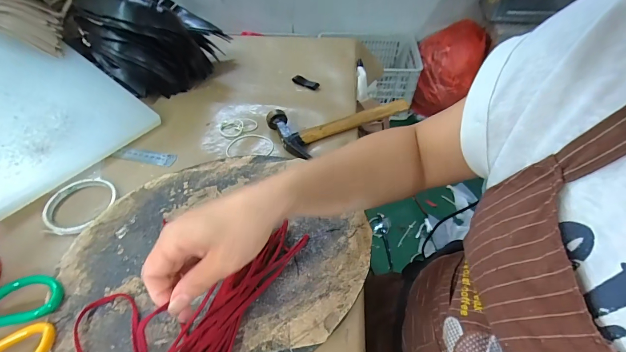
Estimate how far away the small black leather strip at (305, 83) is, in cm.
62.3
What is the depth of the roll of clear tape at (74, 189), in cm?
41.6
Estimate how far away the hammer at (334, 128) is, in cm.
53.1
